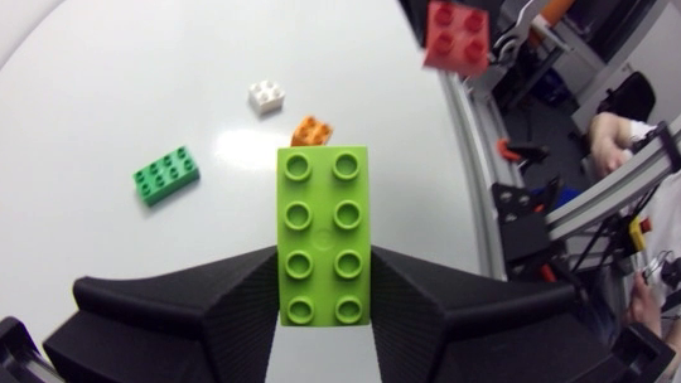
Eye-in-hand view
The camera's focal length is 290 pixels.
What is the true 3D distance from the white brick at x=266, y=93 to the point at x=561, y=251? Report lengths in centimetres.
40.2
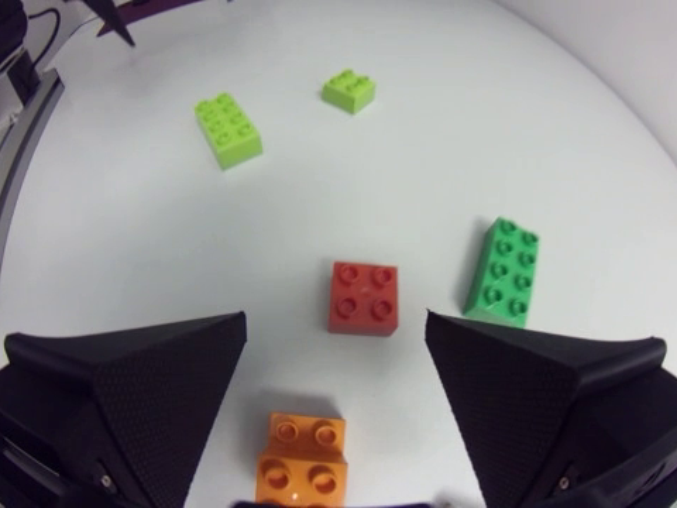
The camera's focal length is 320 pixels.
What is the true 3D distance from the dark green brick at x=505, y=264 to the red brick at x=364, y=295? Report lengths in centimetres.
7.9
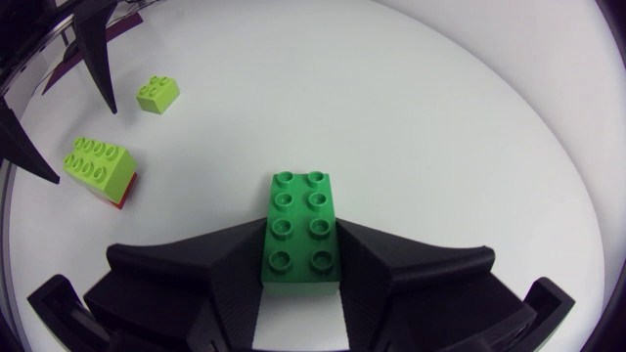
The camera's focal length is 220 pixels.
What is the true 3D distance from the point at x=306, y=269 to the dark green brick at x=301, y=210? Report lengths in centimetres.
3.2
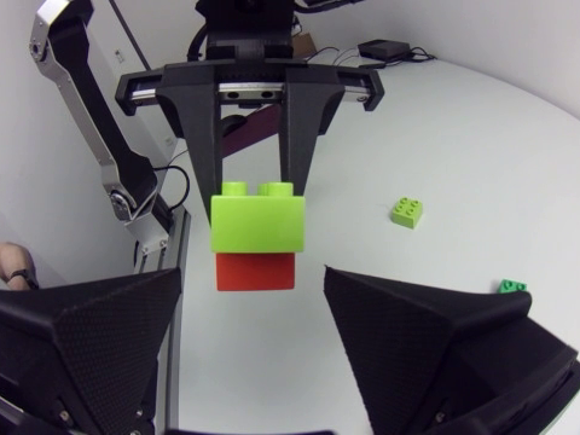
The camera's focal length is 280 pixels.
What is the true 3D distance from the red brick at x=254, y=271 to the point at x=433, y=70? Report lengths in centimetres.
87.9
